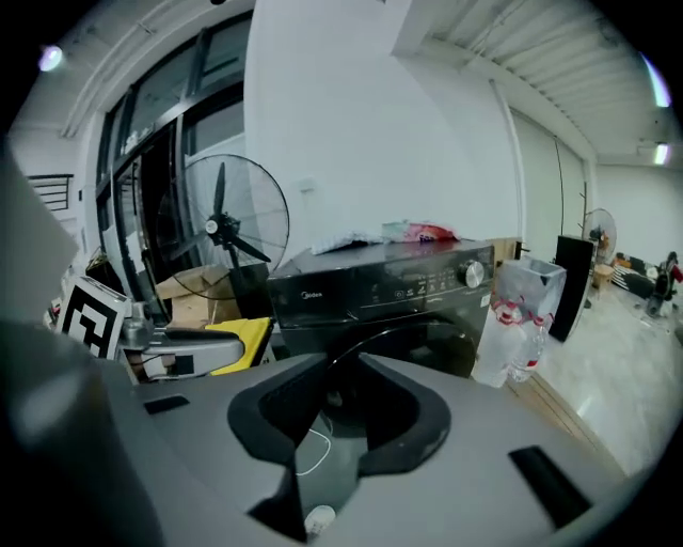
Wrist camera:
How far is the spot at pixel (254, 149) from where the picture was taken?
=> Approximately 819 millimetres
How far is the spot at pixel (327, 189) from where the picture was taken?
=> Approximately 929 millimetres
How far is the spot at pixel (416, 294) from where the picture was taken?
=> Approximately 331 millimetres
How far is the spot at pixel (425, 295) from where the picture was taken?
=> Approximately 332 millimetres
How far is the spot at pixel (259, 220) from where the picture was taken?
=> Approximately 788 millimetres
